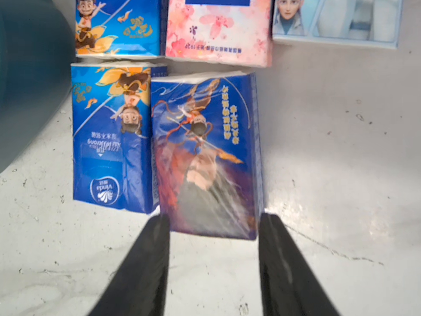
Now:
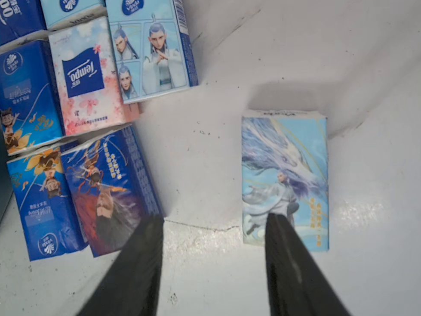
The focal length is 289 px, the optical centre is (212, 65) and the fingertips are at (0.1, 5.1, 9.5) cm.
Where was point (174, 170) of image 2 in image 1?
[298, 154]
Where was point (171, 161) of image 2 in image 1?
[297, 141]
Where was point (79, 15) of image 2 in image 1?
out of view
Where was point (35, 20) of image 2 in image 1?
out of view
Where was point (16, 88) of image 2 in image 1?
out of view
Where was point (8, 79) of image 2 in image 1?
out of view
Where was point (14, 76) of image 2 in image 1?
out of view
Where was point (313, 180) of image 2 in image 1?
out of view
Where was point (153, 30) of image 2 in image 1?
out of view
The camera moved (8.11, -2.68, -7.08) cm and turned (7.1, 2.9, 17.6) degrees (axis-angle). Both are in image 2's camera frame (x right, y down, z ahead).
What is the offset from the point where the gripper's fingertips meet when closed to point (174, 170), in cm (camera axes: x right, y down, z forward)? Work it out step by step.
In image 1: (298, 154)
Lens distortion: small
Corrected for the turn = (298, 154) rotated by (-7.1, -2.9, -17.6) degrees = (314, 163)
Parallax in x = 314 - 174 = 140 px
Pixels from centre = 314 - 212 = 102 px
Depth = (focal length × move right - pixels from centre × move ahead) / parallax = (289 × 8.11 - 102 × (-7.08)) / 140 = (2343.79 - (-722.16)) / 140 = 3065.95 / 140 = 21.9 cm
Right of the camera ≈ -2.9 cm
Down from the camera ≈ 7.4 cm
Offset = (right, down, depth) - fingertips = (-2.9, 7.4, 21.9) - (0.1, 5.1, 9.5) = (-3.0, 2.3, 12.4) cm
If I closed now, would that point be between the fingertips? no
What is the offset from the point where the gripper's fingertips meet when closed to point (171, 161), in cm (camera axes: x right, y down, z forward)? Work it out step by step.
In image 1: (297, 141)
Lens distortion: small
Corrected for the turn = (297, 141) rotated by (-7.1, -2.9, -17.6) degrees = (309, 150)
Parallax in x = 309 - 171 = 138 px
Pixels from centre = 309 - 212 = 97 px
Depth = (focal length × move right - pixels from centre × move ahead) / parallax = (289 × 8.11 - 97 × (-7.08)) / 138 = (2343.79 - (-686.76)) / 138 = 3030.55 / 138 = 22.0 cm
Right of the camera ≈ -3.1 cm
Down from the camera ≈ 6.8 cm
Offset = (right, down, depth) - fingertips = (-3.1, 6.8, 22.0) - (0.1, 5.1, 9.5) = (-3.2, 1.7, 12.5) cm
If I closed now, would that point be between the fingertips? no
